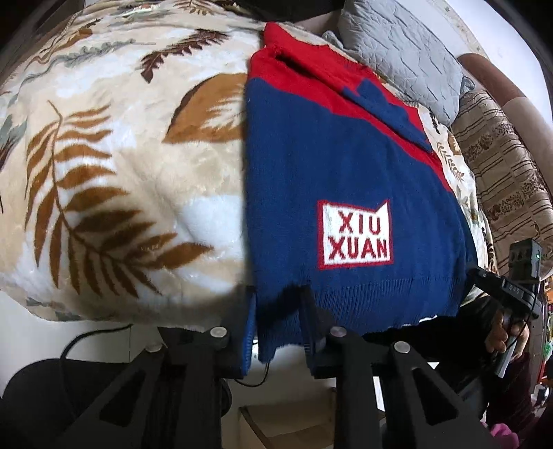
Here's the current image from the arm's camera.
* **the spot at (x=325, y=318) depth (from camera) (centimetres):** 8.8
* **spatial distance the spot at (x=387, y=358) to the spot at (x=325, y=318) (centimetres):** 3.4
* **dist the spot at (x=194, y=150) to the spot at (x=288, y=89) (centimetres):** 13.1
